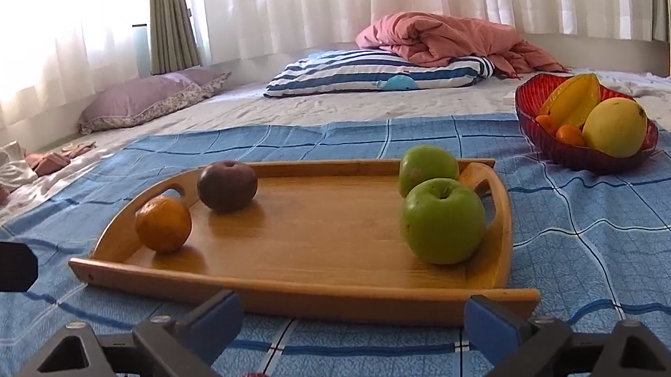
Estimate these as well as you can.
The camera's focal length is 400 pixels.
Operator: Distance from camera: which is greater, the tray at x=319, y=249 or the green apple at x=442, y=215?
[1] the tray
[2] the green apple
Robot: [1] the tray
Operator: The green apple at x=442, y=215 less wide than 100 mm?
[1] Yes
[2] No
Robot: [1] Yes
